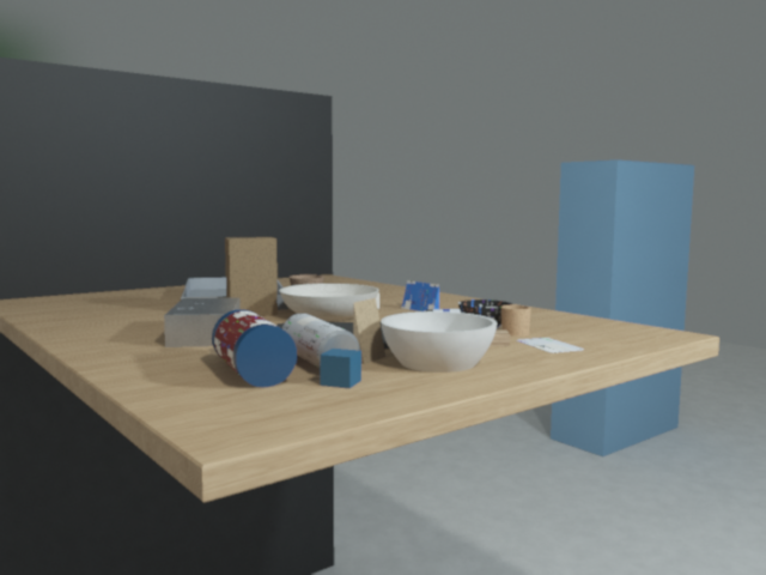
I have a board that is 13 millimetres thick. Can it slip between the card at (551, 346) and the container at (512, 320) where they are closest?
Yes.

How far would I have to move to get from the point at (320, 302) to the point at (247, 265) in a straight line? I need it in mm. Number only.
161

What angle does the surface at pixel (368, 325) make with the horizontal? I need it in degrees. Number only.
78

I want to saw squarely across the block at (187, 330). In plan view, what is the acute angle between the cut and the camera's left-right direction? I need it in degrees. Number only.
8

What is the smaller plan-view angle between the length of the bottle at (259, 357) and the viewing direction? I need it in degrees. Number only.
26

